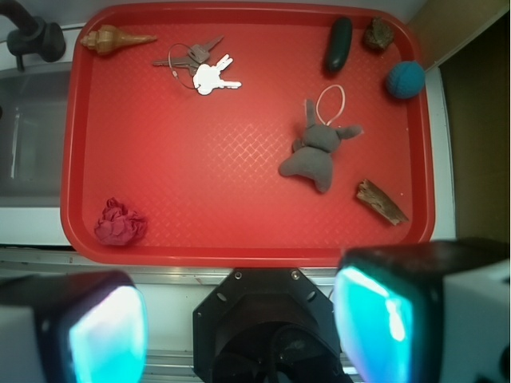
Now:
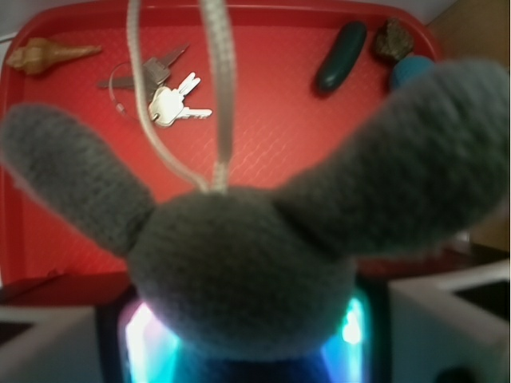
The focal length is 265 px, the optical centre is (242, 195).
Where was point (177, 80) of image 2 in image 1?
[215, 60]
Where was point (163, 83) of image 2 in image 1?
[204, 62]
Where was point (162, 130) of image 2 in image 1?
[203, 97]
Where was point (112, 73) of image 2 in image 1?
[164, 55]
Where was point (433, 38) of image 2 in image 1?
[410, 32]
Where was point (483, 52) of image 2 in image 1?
[446, 35]
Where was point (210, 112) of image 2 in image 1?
[240, 84]
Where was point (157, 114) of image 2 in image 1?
[199, 84]
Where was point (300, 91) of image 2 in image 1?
[308, 71]
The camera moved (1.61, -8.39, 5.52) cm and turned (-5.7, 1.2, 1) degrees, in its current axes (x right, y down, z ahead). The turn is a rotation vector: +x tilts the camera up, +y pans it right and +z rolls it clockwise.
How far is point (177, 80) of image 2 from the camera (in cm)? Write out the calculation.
Same point in image 1: (215, 60)
Lens distortion: small
With the camera's turn undone = (215, 60) rotated by (5.7, -1.2, -1) degrees = (205, 25)
Disparity in y = 25 - 80 = -55 px
Pixels from centre = 25 - 195 = -170 px
Depth = (focal length * move down - pixels from centre * move ahead) / disparity = (265 * (-8.39) - (-170) * 5.52) / (-55) = (-2223.35 - (-938.4)) / (-55) = -1284.95 / (-55) = 23.4 cm
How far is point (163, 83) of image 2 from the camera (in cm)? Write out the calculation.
Same point in image 1: (204, 62)
Lens distortion: small
With the camera's turn undone = (204, 62) rotated by (5.7, -1.2, -1) degrees = (193, 27)
Disparity in y = 27 - 83 = -56 px
Pixels from centre = 27 - 195 = -168 px
Depth = (focal length * move down - pixels from centre * move ahead) / disparity = (265 * (-8.39) - (-168) * 5.52) / (-56) = (-2223.35 - (-927.36)) / (-56) = -1295.99 / (-56) = 23.1 cm
